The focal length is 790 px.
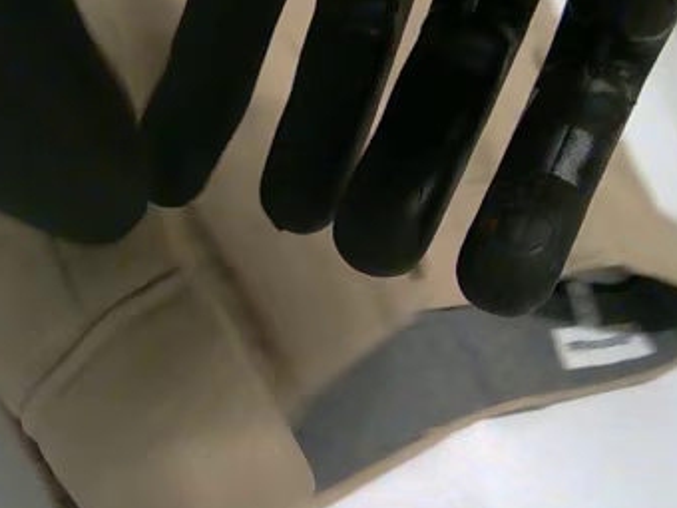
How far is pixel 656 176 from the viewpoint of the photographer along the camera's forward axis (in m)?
0.589

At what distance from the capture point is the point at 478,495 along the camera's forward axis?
0.238m

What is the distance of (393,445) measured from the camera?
0.727ft

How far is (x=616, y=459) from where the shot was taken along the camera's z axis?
0.986 ft

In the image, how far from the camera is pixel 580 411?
0.299 m

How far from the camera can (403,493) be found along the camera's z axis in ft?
0.711

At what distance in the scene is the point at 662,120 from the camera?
639mm
